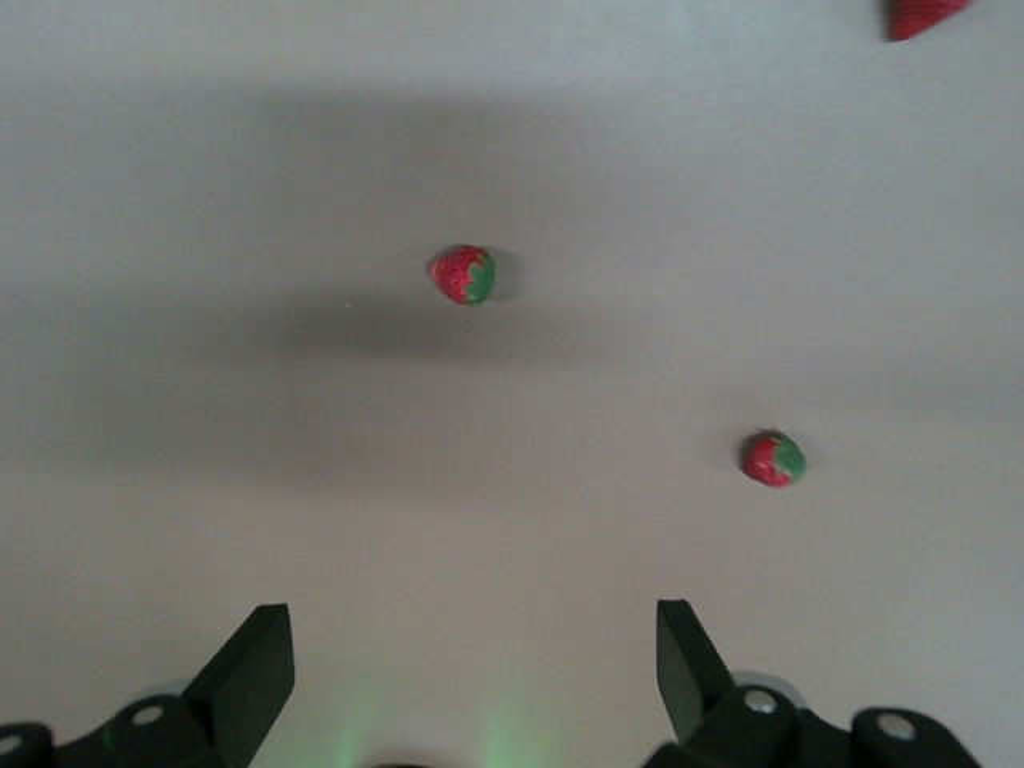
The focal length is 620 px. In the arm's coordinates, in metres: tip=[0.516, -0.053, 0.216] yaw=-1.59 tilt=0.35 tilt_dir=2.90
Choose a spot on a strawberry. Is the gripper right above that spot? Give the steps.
Strawberry: at (773, 460)
Going straight down, the gripper lands at: (524, 317)
Error right in the image ~ 0.154 m
Error up in the image ~ -0.083 m
Image right, in the arm's axes = (cos(yaw), sin(yaw)) = (cos(-1.59), sin(-1.59)) = (-0.019, -1.000)
Image up, in the arm's axes = (-sin(yaw), cos(yaw)) = (1.000, -0.019)
Move = error right * image right + error up * image up = 0.154 * (-0.019, -1.000) + (-0.083) * (1.000, -0.019) = (-0.086, -0.152) m
Goal = tip + move = (0.516, -0.053) + (-0.086, -0.152) = (0.430, -0.205) m
Distance to move = sqrt((-0.086)**2 + (-0.152)**2) = 0.175 m
Lined up (within 0.02 m)? 0.175 >= 0.02, so no
